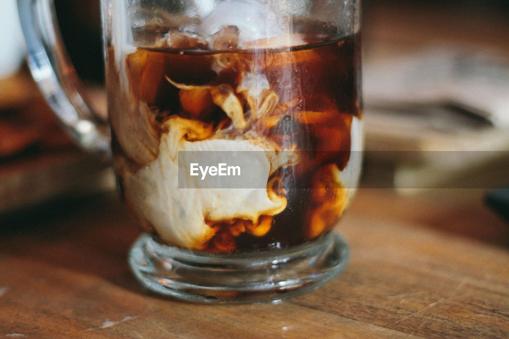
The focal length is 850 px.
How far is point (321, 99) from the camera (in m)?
0.266
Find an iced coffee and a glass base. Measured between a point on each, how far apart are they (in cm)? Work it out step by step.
Iced coffee: pixel (236, 116), depth ≈ 25.6 cm
Glass base: pixel (237, 271), depth ≈ 27.3 cm
Gap across the image ≈ 4.8 cm
Depth gap = 27.3 - 25.6 = 1.7 cm
Straight-line distance = sqrt(gap across the image^2 + depth gap^2) = sqrt(4.8^2 + 1.7^2) = 5.1 cm
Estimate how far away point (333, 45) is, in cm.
26.8
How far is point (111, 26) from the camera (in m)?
0.273
